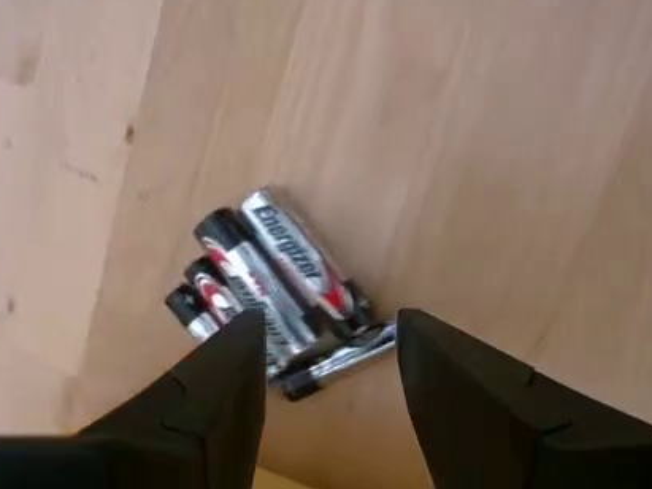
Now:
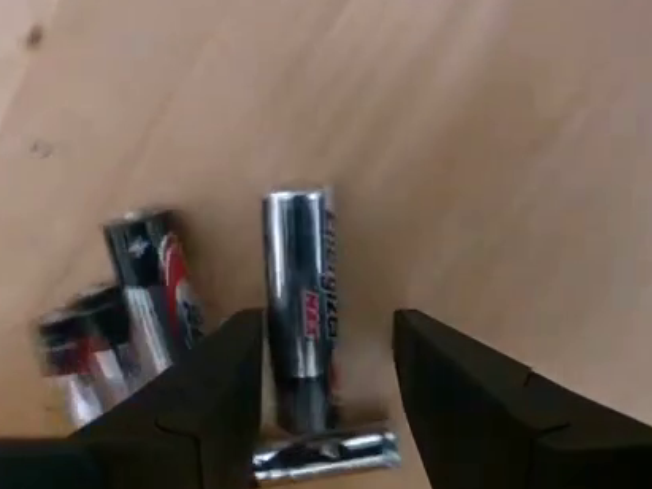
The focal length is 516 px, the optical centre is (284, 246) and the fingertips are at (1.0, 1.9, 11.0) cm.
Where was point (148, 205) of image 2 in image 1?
[208, 212]
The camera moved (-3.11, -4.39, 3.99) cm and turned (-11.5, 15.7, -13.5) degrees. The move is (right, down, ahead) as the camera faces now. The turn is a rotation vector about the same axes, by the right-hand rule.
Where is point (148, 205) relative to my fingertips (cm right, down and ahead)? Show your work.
Match in image 1: (208, 212)
Lens distortion: small
Without the rotation = (208, 212) rotated by (11.5, -15.7, 13.5) degrees = (73, 61)
Shift in y = 61 - 205 = -144 px
Pixels from centre = 61 - 246 = -185 px
Depth = (focal length * move down - pixels from centre * move ahead) / shift = (516 * (-4.39) - (-185) * 3.99) / (-144) = (-2265.24 - (-738.15)) / (-144) = -1527.09 / (-144) = 10.6 cm
Right of the camera = (x - centre x) * depth / focal length = (148 - 284) * 10.6 / 516 = -2.8 cm
Down from the camera = (y - centre y) * depth / focal length = (205 - 246) * 10.6 / 516 = -0.8 cm
Offset = (right, down, depth) - fingertips = (-2.8, -0.8, 10.6) - (1.0, 1.9, 11.0) = (-3.8, -2.7, -0.4) cm
Between the fingers? no
